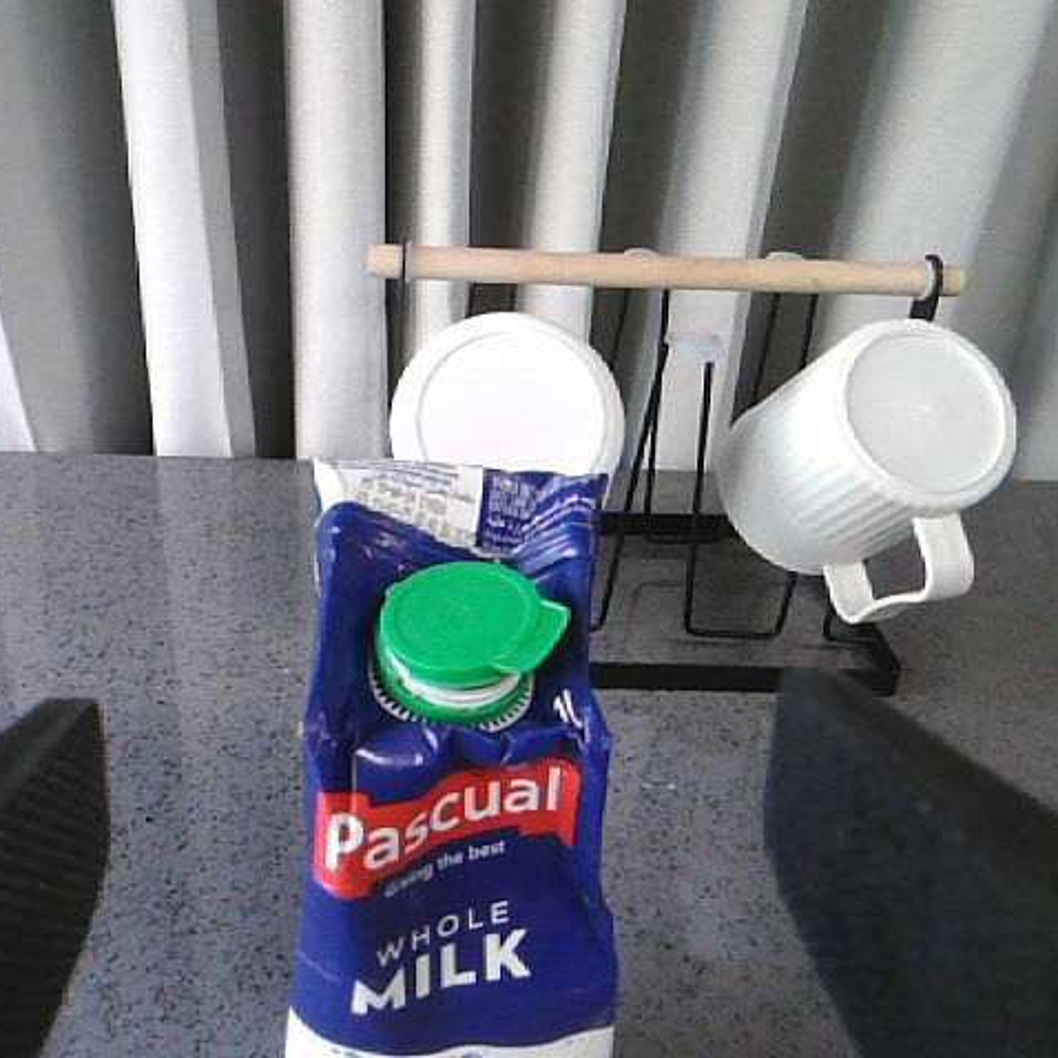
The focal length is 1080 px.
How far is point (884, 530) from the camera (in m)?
0.41
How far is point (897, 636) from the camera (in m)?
0.53
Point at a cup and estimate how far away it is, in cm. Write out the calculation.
Location: (890, 437)
Endpoints: (775, 563), (1006, 387)
Apparent size = √((1006 − 775)² + (563 − 387)²) = 290 px
Real size ≈ 11.3 cm
Distance from the camera = focal length × real size ÷ apparent size = 1080 × 11.3 ÷ 290 = 42.1 cm
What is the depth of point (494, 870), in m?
0.21
